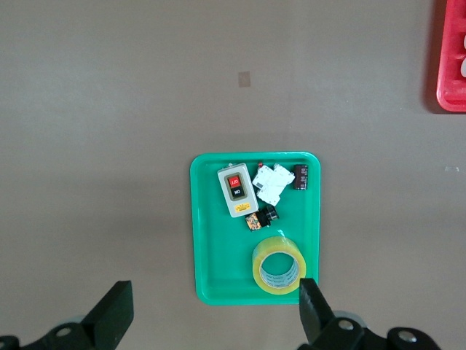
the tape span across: 107 mm
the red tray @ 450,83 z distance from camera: 557 mm
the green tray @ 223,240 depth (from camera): 620 mm
